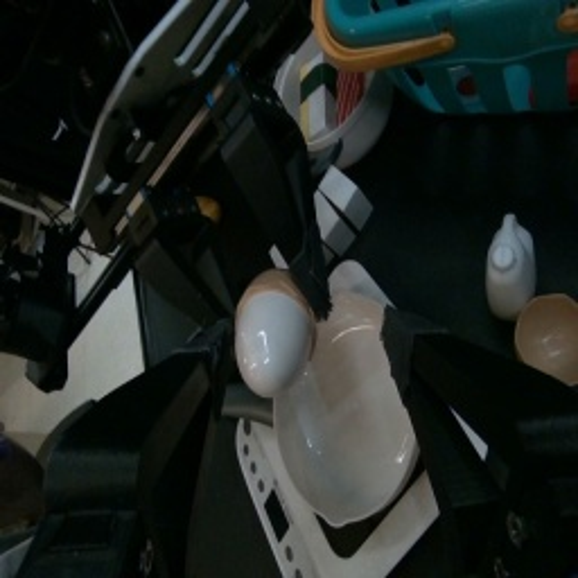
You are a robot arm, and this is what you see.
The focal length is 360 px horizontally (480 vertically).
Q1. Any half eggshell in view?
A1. yes

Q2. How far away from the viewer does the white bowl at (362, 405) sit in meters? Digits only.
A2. 0.243

